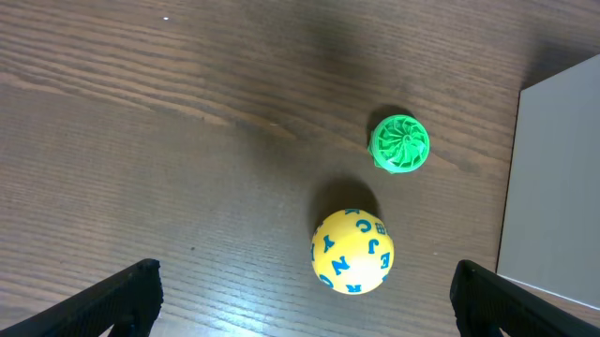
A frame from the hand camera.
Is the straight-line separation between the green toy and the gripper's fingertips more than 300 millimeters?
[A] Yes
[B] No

[B]

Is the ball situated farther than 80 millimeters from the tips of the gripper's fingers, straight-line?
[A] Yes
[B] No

[A]

